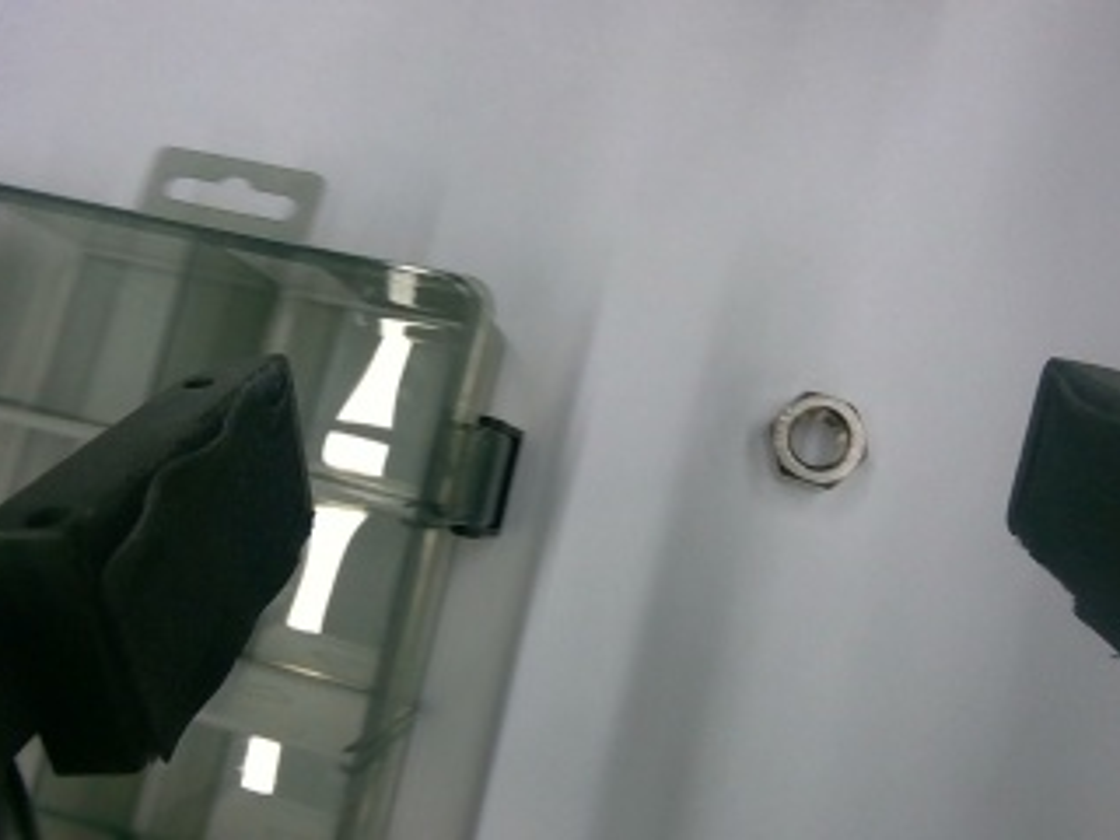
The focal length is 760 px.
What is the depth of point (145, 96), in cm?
21.4
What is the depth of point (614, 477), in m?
0.188
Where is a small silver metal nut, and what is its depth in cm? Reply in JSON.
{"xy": [813, 407], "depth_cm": 17.9}
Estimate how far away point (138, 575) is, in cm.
6.3
